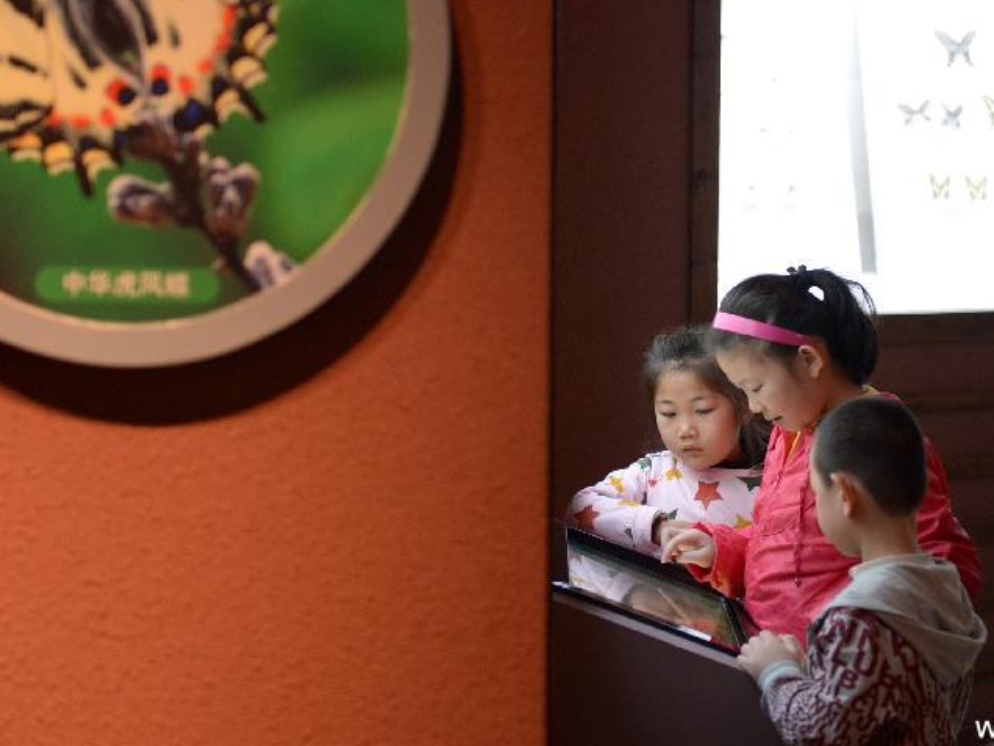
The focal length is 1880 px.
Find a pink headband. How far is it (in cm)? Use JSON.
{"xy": [758, 329], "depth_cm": 239.7}
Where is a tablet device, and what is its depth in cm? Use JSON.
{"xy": [650, 591], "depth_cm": 213.9}
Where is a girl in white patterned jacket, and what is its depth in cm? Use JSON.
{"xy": [686, 459], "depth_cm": 273.7}
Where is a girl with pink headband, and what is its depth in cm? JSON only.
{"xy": [793, 393], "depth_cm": 236.6}
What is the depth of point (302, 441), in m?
1.647
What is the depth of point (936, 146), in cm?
331.9
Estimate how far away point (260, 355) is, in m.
1.640
